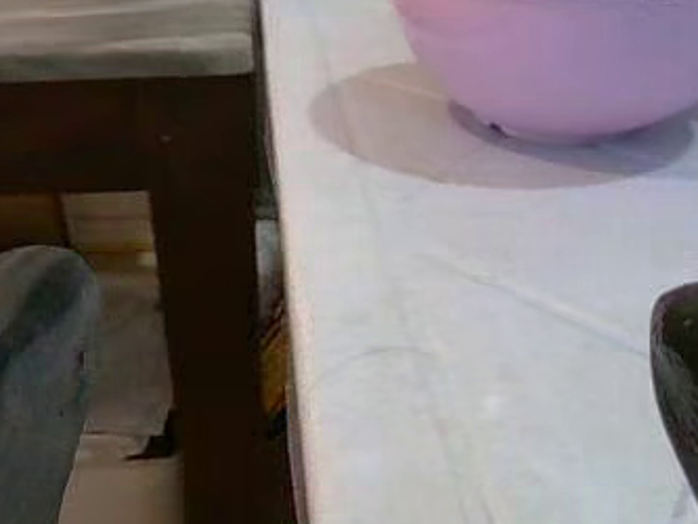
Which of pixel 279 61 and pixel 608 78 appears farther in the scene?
pixel 279 61

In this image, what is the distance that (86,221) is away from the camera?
3.385 feet

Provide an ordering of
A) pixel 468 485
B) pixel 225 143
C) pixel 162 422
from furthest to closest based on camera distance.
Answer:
pixel 162 422 > pixel 225 143 > pixel 468 485

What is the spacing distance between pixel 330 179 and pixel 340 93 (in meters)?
0.09

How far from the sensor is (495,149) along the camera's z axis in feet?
1.03

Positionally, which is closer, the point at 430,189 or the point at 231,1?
the point at 430,189

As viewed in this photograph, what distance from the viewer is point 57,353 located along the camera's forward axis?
0.276ft

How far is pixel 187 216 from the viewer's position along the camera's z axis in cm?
49.8

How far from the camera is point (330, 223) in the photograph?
0.867 ft

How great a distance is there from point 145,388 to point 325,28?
0.55m

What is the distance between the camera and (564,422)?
0.608 ft

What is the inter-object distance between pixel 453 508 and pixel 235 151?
33.7 centimetres

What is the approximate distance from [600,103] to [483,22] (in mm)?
49

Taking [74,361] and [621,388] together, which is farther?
[621,388]

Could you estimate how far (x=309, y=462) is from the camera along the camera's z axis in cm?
17.6

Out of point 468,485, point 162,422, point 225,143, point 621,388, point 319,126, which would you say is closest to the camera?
point 468,485

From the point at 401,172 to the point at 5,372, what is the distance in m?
0.23

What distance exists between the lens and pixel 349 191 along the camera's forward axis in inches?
11.17

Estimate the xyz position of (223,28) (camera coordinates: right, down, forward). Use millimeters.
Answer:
(-68, -126, 452)

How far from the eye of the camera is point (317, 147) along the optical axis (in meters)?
0.32

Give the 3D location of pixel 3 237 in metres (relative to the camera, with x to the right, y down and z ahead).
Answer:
(-0.412, -0.029, 0.997)

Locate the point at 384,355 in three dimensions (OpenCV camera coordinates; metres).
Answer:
(0.009, 0.023, 0.206)

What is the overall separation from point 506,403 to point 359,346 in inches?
1.52
